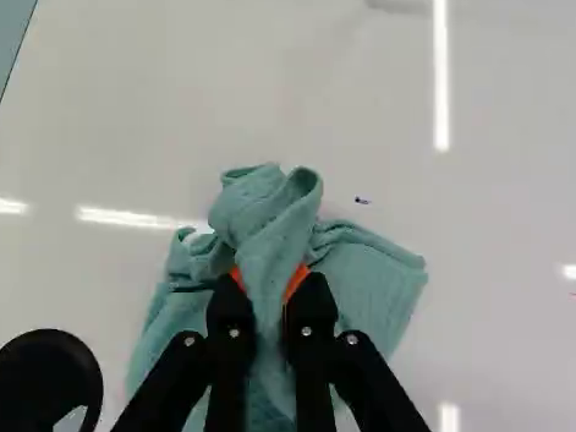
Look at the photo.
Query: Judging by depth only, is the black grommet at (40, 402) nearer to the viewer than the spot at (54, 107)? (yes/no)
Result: yes
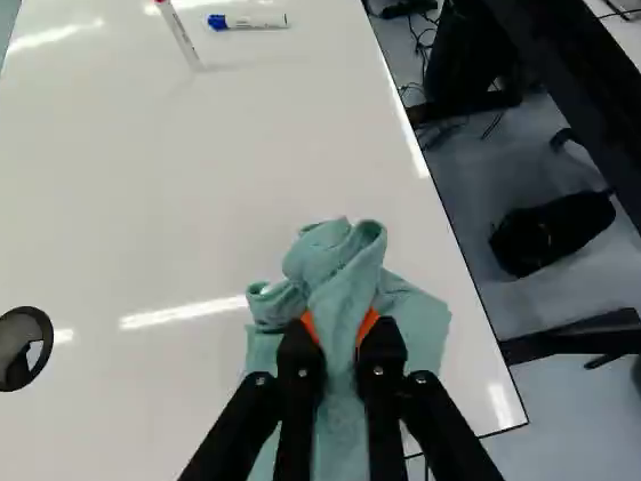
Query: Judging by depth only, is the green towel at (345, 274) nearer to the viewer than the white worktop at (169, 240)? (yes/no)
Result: yes
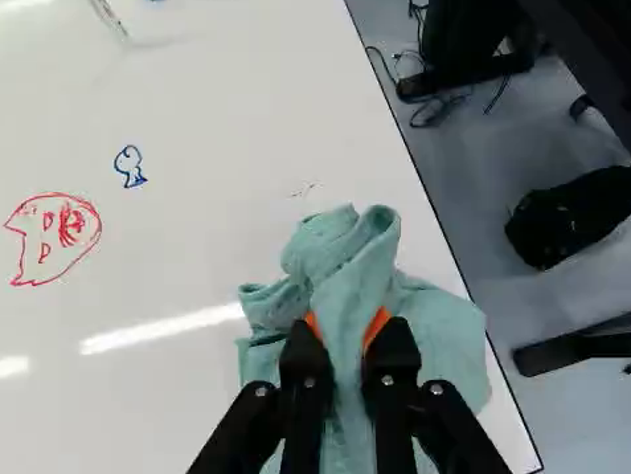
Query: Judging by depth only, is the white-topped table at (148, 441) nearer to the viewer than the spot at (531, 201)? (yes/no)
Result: yes
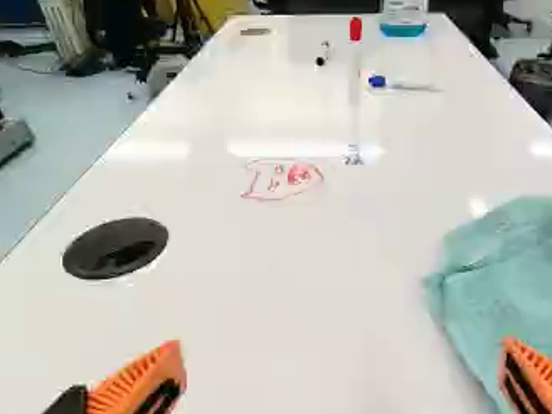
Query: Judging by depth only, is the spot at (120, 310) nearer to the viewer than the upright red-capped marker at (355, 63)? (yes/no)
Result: yes
